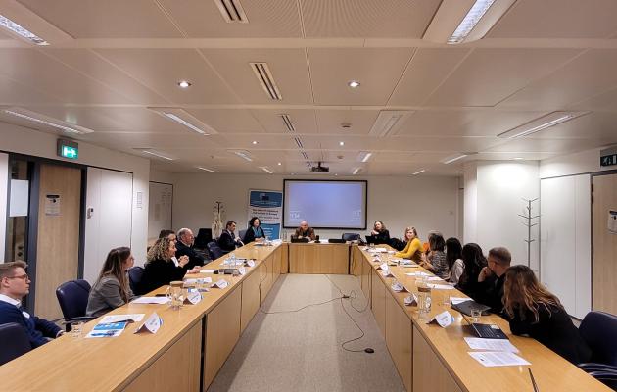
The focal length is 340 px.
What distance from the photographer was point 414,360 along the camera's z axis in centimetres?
255

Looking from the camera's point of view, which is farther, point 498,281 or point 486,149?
point 486,149

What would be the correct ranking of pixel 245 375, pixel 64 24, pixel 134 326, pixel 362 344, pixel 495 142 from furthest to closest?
1. pixel 495 142
2. pixel 362 344
3. pixel 245 375
4. pixel 134 326
5. pixel 64 24

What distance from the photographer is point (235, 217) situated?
34.9ft

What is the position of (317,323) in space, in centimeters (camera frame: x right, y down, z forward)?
(12, 169, 454)

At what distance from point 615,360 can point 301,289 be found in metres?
4.84

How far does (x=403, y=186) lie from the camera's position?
10328 mm

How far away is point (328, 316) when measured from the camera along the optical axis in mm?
4867

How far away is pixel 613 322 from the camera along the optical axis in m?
2.17

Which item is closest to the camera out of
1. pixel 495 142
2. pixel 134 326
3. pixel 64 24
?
pixel 64 24

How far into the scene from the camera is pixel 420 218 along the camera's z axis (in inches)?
403

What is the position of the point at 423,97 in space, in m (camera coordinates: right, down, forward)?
(0.98, -0.84, 2.93)

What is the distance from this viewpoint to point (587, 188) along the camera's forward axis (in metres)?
5.19

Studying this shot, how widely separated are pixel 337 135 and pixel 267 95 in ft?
5.84

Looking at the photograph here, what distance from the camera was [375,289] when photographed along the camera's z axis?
4820 mm

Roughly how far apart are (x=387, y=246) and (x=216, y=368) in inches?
197

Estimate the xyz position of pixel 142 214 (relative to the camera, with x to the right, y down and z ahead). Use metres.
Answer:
(-3.33, 0.36, 6.88)

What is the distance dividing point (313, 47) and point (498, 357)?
2.04m

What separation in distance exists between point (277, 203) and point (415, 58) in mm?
8547

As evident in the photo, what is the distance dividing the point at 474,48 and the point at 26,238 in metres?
5.37

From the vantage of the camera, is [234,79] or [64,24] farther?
[234,79]

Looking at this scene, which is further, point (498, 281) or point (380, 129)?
point (380, 129)

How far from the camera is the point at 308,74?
248 centimetres
